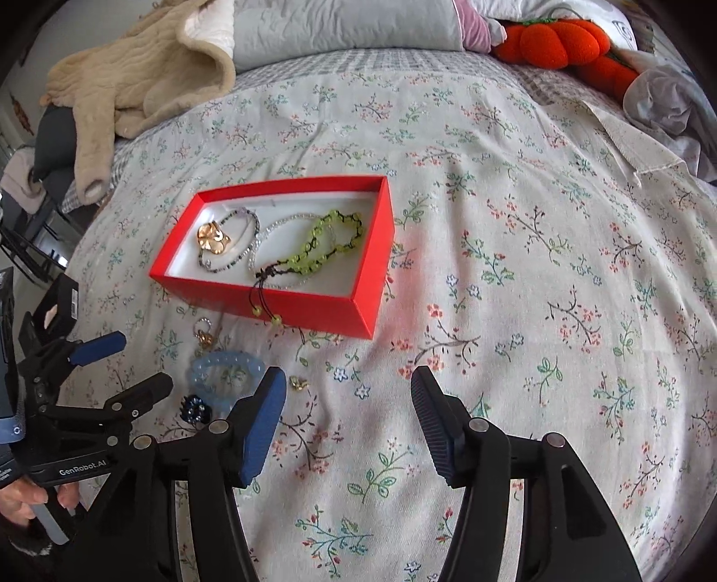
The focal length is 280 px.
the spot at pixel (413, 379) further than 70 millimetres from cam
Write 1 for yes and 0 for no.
1
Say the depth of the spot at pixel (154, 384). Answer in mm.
140 millimetres.
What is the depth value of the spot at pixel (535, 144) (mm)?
247 millimetres.
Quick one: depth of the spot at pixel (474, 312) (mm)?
174 millimetres.
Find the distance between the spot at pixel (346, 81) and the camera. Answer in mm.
322 millimetres.
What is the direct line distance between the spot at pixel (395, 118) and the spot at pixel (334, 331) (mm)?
305 millimetres.
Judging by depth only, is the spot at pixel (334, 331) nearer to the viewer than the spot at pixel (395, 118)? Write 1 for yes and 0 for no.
1
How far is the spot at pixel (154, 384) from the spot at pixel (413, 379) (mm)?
158 millimetres.
